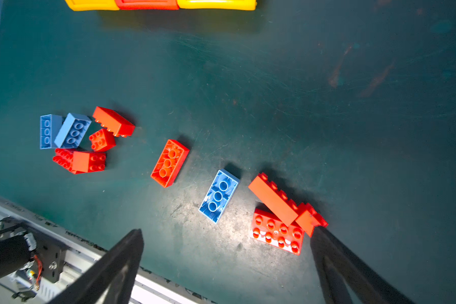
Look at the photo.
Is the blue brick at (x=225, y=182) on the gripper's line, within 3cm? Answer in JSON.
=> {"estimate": false}
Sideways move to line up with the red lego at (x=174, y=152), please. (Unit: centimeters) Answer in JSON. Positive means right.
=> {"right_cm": -6.8}
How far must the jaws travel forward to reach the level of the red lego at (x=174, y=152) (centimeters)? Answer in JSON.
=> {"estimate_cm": 17.5}
